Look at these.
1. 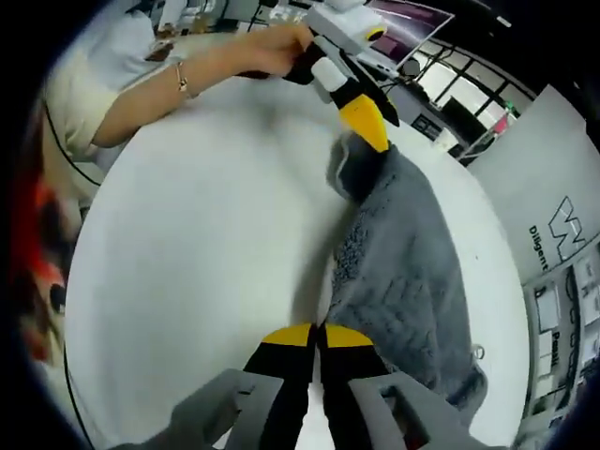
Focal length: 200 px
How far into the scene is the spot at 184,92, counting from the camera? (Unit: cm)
around 15.7 cm
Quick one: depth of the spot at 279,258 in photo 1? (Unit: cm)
around 15.2 cm
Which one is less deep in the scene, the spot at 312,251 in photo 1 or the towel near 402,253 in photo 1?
the spot at 312,251 in photo 1
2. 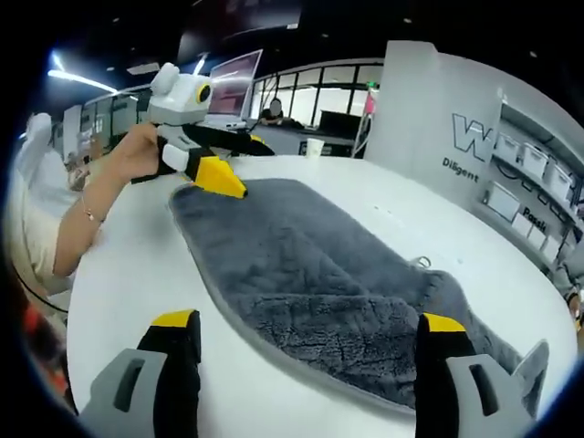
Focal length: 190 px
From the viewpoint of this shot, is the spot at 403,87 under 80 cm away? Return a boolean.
false
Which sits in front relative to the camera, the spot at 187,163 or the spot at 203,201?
the spot at 187,163
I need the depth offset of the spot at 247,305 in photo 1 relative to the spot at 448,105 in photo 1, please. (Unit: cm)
around -222.1 cm
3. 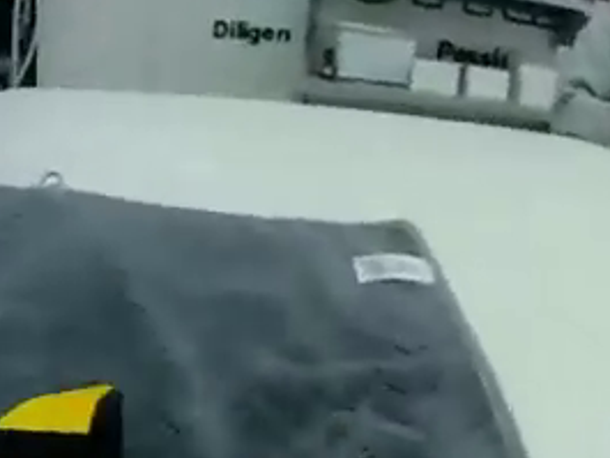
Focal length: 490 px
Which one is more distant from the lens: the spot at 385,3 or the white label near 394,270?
the spot at 385,3
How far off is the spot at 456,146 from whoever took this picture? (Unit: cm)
around 79.8 cm
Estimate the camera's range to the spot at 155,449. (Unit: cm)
around 16.5 cm
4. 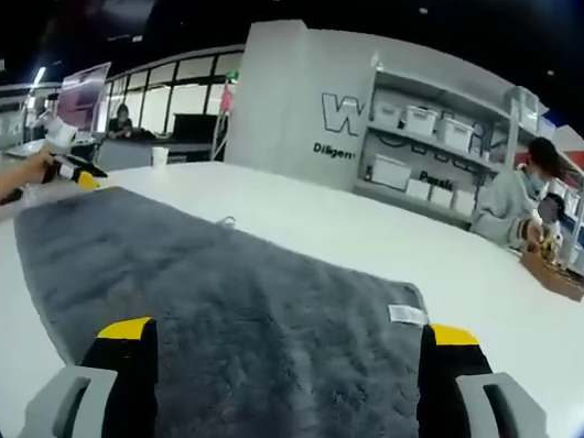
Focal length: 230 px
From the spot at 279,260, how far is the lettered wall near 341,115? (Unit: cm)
around 260.1 cm
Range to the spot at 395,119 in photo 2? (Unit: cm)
around 214.9 cm
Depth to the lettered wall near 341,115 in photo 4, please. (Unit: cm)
around 251.2 cm
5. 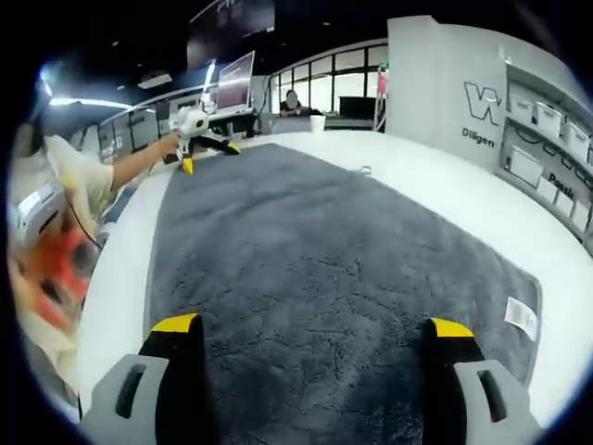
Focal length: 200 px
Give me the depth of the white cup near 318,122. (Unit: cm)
around 80.6 cm
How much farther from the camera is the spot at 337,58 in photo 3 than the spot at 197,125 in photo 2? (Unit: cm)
206.7 cm
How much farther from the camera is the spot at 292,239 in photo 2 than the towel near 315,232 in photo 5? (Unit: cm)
6.9 cm
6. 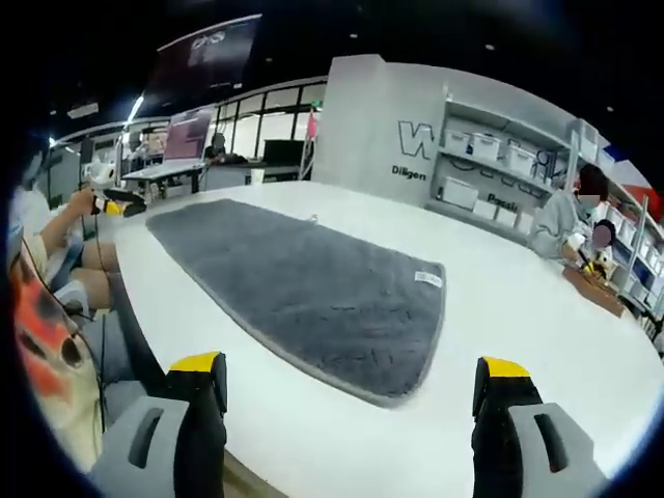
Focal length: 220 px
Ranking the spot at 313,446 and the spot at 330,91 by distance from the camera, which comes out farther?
the spot at 330,91
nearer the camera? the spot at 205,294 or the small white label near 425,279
the spot at 205,294
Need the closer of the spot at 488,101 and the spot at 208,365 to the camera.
the spot at 208,365
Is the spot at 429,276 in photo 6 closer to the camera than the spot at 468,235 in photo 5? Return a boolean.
false
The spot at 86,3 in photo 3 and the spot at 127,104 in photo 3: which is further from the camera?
the spot at 86,3 in photo 3
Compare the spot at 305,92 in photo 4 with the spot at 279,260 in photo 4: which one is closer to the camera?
the spot at 279,260 in photo 4
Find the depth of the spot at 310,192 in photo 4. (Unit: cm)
around 89.2 cm
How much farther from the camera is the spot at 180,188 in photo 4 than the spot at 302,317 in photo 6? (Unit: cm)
36.0 cm
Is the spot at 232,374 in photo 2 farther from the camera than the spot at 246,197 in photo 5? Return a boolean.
false
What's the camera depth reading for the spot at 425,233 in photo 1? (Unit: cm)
around 23.6 cm
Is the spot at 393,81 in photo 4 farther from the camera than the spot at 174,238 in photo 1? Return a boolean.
true
